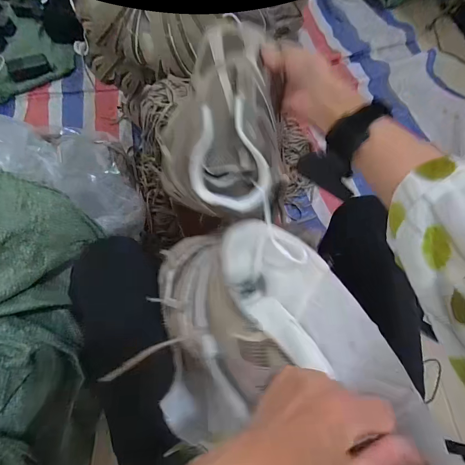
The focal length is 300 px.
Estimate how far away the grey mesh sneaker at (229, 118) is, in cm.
36.1
